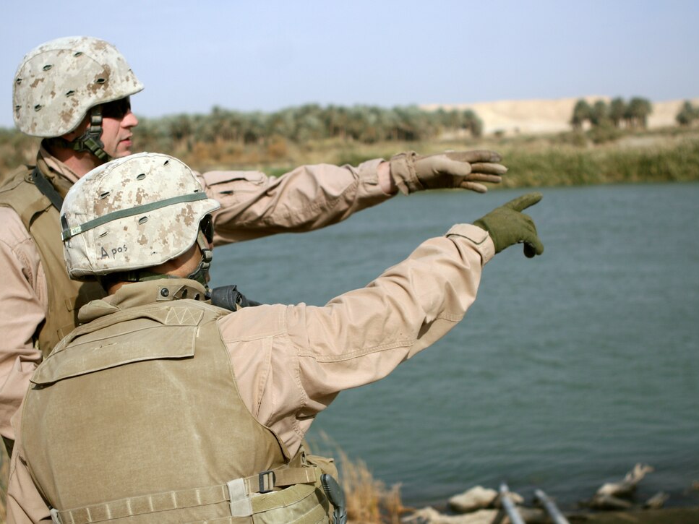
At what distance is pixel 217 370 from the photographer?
1.95 meters

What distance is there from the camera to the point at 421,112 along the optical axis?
66732mm

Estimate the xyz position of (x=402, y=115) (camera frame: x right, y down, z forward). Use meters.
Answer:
(3.96, -11.03, 62.39)

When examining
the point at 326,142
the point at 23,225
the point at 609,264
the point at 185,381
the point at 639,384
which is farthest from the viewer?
the point at 326,142

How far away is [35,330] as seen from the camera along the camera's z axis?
2.82 metres

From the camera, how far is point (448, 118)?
79.5 meters

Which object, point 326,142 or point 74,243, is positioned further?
point 326,142

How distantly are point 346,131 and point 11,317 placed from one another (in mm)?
56902

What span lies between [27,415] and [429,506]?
229 inches

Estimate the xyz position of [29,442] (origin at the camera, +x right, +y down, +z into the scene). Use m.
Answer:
(-0.80, 0.45, 2.05)

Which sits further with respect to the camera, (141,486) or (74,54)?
(74,54)

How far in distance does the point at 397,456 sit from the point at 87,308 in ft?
22.8

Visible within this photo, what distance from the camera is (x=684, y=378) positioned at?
1064 centimetres

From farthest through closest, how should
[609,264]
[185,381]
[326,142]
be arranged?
[326,142]
[609,264]
[185,381]

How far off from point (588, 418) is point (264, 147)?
137 feet

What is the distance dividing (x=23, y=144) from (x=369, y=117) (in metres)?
24.4

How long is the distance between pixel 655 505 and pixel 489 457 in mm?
2068

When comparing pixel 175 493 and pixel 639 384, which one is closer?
pixel 175 493

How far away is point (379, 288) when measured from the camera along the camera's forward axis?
2062mm

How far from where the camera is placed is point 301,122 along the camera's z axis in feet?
189

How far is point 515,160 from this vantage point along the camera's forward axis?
109ft

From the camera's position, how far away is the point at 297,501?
81.7 inches

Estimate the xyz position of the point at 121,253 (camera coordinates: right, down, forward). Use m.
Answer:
(-0.60, -0.02, 2.16)
